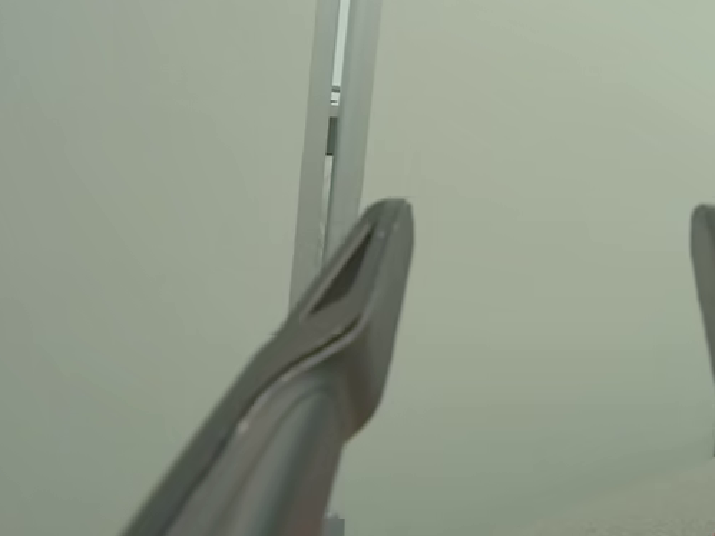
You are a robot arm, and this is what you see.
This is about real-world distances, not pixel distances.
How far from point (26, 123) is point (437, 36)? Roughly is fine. I'd say 49 centimeters.
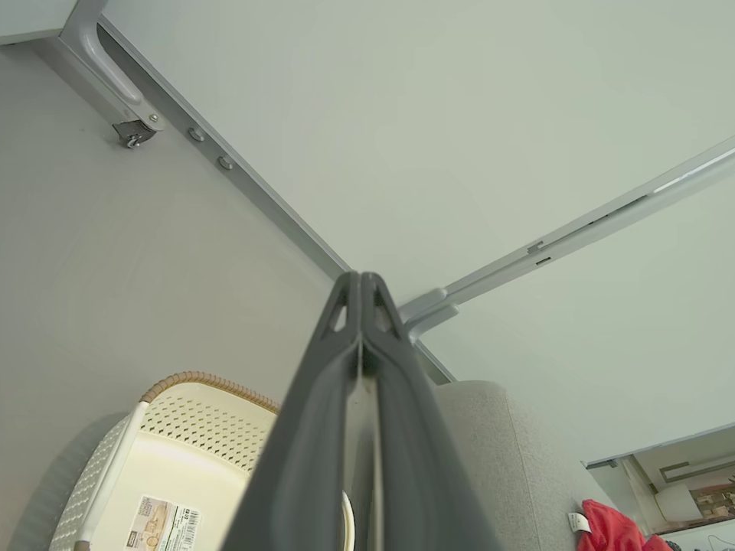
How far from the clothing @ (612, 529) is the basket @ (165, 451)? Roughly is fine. I'd say 64 centimeters.
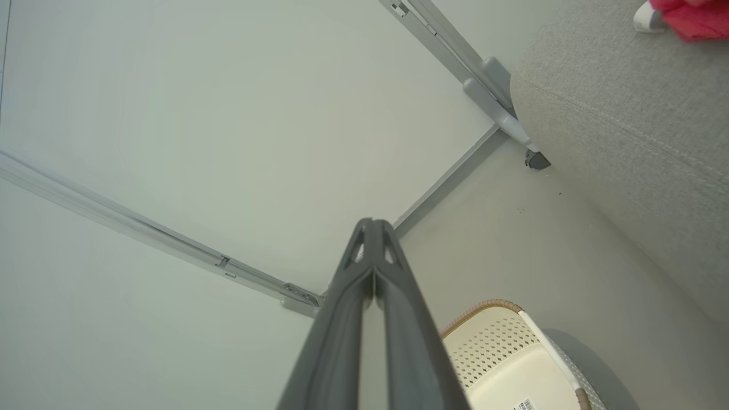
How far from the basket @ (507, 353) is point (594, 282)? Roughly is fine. I'd say 19 centimeters.
